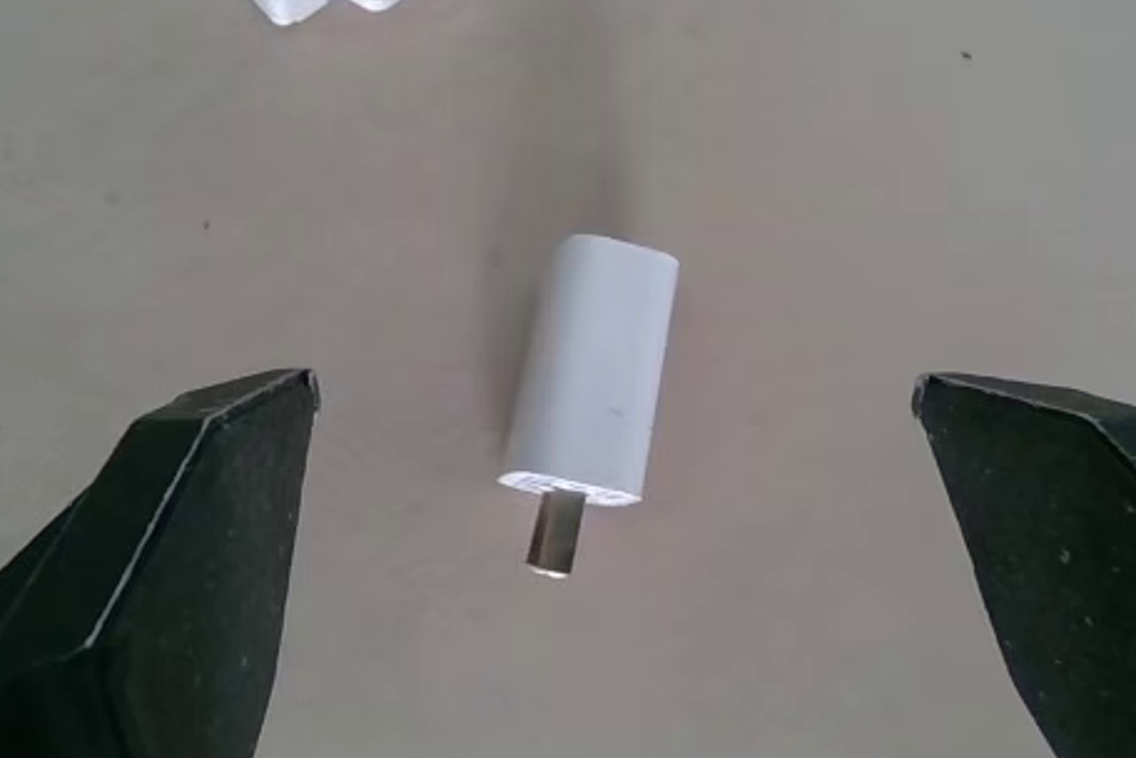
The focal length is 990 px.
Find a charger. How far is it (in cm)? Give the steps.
Position in the image: (594, 367)
Edge pixels: (518, 395), (652, 421)
Span in the image = √((652 - 518)² + (421 - 395)²) = 136 px
Actual span ≈ 2.7 cm
Depth = focal length × actual span / span in the image = 990 × 2.7 / 136 = 19.7 cm
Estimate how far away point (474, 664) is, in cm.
19.6
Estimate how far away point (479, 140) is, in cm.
23.1
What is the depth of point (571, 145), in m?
0.234
